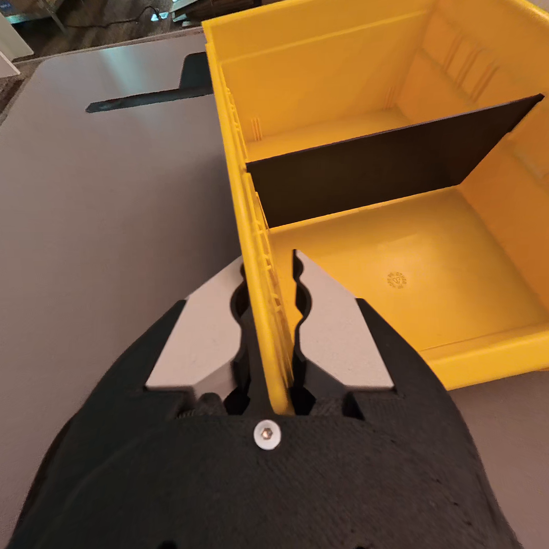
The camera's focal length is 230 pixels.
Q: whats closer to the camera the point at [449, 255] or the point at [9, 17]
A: the point at [449, 255]
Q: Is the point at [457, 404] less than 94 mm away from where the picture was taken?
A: no
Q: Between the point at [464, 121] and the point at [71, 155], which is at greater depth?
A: the point at [71, 155]
